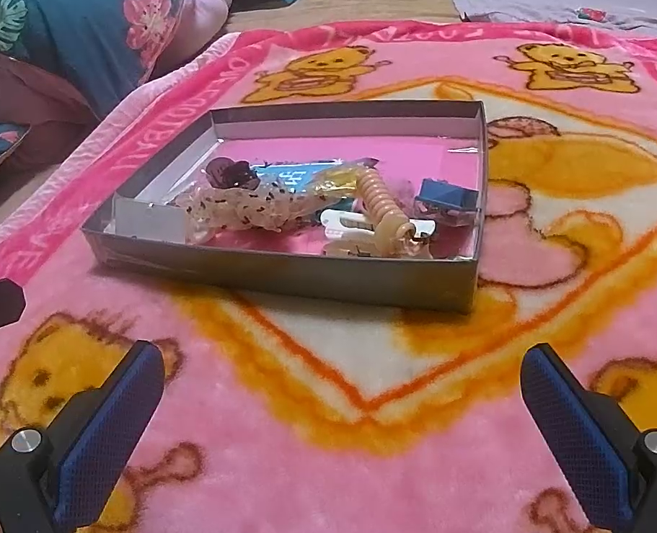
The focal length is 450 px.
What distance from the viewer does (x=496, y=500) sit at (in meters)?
0.164

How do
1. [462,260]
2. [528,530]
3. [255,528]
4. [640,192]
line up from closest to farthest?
[528,530]
[255,528]
[462,260]
[640,192]

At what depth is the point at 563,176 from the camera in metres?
0.332

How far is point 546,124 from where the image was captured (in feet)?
1.322

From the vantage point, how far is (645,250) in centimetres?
25.1

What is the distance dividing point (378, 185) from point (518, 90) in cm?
31.5

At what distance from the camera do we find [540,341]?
0.224 m

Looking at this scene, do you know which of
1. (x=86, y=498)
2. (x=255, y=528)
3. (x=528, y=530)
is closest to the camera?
(x=86, y=498)

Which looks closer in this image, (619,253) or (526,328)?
(526,328)

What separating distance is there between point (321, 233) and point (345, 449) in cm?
17.0

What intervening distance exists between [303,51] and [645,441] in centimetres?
77.7

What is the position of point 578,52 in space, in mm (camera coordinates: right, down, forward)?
(393, -328, 552)

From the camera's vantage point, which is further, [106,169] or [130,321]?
[106,169]

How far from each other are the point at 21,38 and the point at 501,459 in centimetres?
70.5

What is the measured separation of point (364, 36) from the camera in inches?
28.11

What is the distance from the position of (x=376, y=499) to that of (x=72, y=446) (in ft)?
0.473

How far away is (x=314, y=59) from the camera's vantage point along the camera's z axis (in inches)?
25.85

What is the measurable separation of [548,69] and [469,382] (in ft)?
1.650

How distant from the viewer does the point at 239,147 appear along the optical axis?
18.27 inches

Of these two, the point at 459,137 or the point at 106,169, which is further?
the point at 106,169

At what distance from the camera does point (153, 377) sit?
10.7cm

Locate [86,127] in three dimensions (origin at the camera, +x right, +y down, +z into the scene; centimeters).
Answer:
(-41.3, -22.6, 64.4)

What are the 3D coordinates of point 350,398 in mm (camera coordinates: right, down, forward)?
(11, 68, 219)
